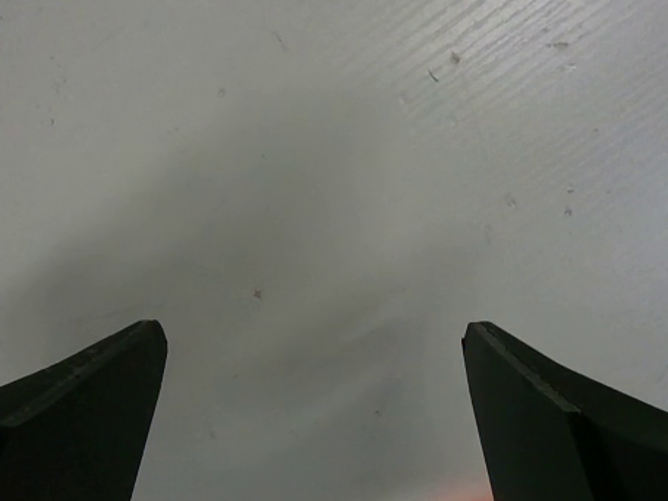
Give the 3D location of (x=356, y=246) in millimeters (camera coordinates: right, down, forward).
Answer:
(7, -1, 181)

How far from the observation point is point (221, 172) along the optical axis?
0.585 feet

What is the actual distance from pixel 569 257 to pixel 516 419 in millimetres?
86

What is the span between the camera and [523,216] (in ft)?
0.580

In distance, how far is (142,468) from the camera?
0.203 metres

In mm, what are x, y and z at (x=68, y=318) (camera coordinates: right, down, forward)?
(-90, 23, 191)

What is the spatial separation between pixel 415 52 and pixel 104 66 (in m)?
0.093

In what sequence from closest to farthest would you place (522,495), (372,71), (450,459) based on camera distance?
(522,495) < (372,71) < (450,459)

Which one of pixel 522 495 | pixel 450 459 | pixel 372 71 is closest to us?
pixel 522 495

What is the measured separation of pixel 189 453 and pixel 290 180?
103 mm

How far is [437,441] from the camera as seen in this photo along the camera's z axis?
195 millimetres

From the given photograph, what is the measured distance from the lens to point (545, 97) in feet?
0.554

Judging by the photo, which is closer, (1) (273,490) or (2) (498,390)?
(2) (498,390)

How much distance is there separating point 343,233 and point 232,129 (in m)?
0.046

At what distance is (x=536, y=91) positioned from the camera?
169mm

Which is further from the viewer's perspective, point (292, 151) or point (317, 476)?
point (317, 476)

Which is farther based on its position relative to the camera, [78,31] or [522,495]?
[78,31]

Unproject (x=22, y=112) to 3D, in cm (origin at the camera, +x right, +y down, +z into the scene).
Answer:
(-9.6, -4.3, 17.7)

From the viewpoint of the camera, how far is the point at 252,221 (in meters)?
0.181

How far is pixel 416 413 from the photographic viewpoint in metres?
0.193

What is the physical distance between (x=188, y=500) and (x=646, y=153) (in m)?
0.193

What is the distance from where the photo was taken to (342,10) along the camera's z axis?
166 mm

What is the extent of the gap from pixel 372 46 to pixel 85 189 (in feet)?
0.326
